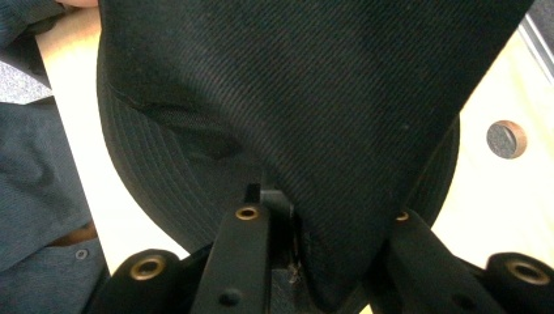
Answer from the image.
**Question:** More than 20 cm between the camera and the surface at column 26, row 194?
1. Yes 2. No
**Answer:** 1

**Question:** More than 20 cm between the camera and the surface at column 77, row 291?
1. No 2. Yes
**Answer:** 2

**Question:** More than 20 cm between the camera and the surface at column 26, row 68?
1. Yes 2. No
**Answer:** 1

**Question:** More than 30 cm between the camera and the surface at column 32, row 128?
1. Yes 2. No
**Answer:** 1

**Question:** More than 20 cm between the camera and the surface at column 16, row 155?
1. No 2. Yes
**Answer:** 2

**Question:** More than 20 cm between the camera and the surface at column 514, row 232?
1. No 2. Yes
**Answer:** 2

